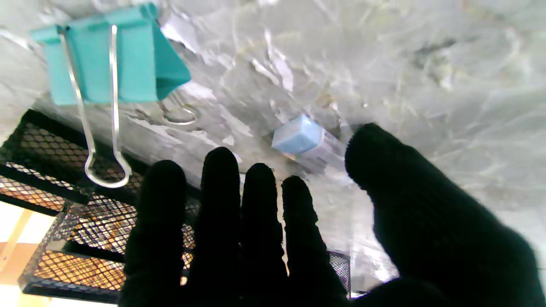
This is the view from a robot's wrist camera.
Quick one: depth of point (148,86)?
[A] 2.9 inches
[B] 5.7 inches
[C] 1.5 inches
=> A
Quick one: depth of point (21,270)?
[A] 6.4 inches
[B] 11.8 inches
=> B
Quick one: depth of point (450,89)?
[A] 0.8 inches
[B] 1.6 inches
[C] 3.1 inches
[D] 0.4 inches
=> C
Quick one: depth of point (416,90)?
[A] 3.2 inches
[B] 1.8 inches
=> A
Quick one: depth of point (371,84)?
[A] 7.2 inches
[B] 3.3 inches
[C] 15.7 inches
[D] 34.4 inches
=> B
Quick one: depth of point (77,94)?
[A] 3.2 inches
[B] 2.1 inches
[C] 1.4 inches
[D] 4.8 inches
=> A
